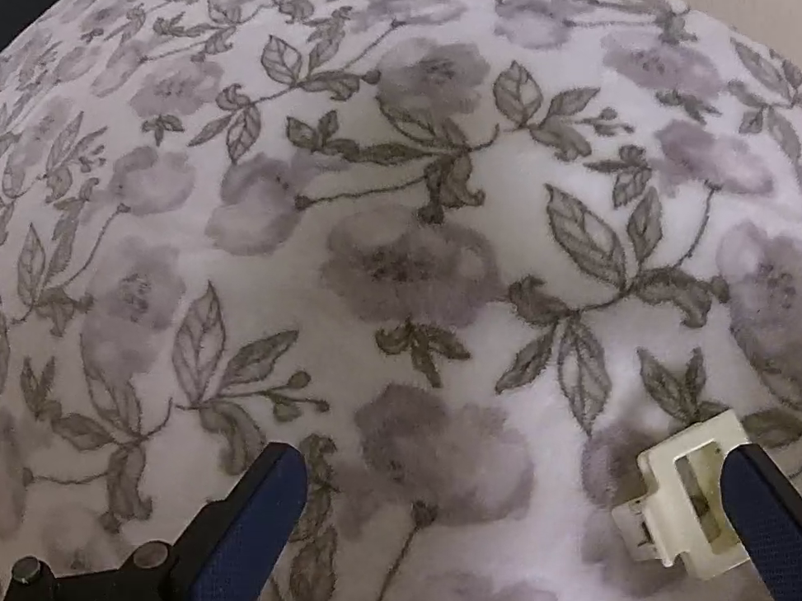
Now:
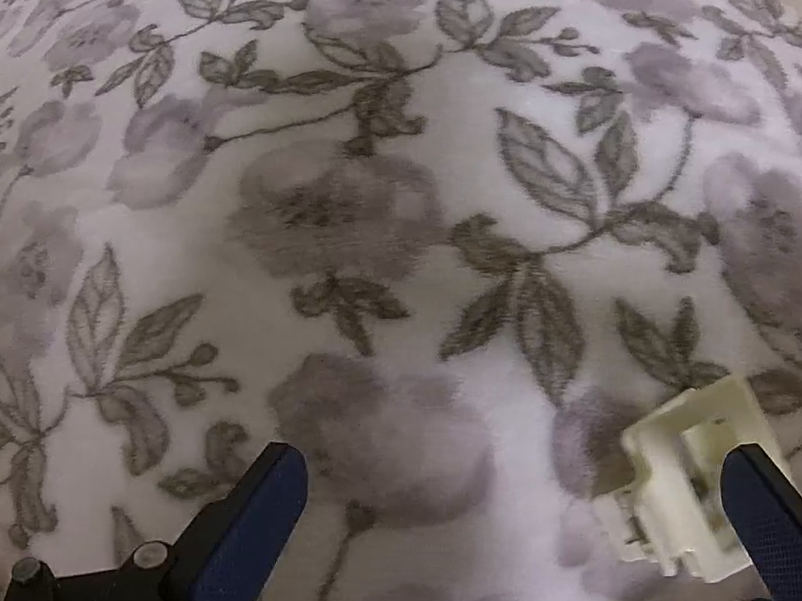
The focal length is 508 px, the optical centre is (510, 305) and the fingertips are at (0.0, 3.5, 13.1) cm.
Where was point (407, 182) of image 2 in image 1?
[471, 247]
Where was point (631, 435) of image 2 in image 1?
[645, 458]
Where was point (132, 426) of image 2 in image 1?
[232, 435]
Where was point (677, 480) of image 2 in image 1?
[681, 495]
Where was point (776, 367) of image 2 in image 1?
[773, 407]
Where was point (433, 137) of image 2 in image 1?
[491, 208]
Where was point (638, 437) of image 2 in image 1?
[650, 459]
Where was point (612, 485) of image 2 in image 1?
[628, 497]
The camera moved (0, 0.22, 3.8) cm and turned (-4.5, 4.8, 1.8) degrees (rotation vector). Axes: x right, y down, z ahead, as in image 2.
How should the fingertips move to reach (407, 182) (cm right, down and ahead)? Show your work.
Match in image 1: (471, 247)
Lens distortion: too large to triangulate
Estimated depth ≈ 16.4 cm
Right of the camera ≈ -3.5 cm
Down from the camera ≈ -4.1 cm
From the fingertips = (right, down, depth) - fingertips = (-3.5, -4.1, 16.4) - (0.0, 3.5, 13.1) = (-3.5, -7.6, 3.3) cm
Between the fingers? no
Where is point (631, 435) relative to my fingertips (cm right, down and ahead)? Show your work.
Match in image 1: (645, 458)
Lens distortion: too large to triangulate
Estimated depth ≈ 13.2 cm
Right of the camera ≈ 3.3 cm
Down from the camera ≈ 3.5 cm
From the fingertips = (right, down, depth) - fingertips = (3.3, 3.5, 13.2) - (0.0, 3.5, 13.1) = (3.3, 0.0, 0.1) cm
Between the fingers? maybe
